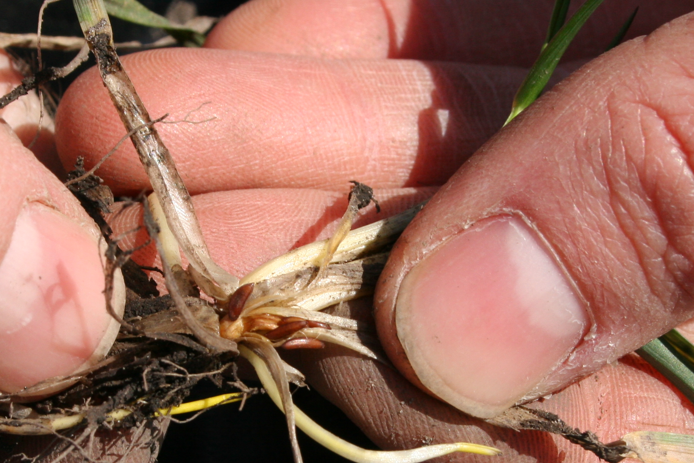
In real life, the white root at (x=347, y=445) is about 0.025 metres long.
The z-distance from the camera to the white root at (x=347, y=445) is 0.089 metres.
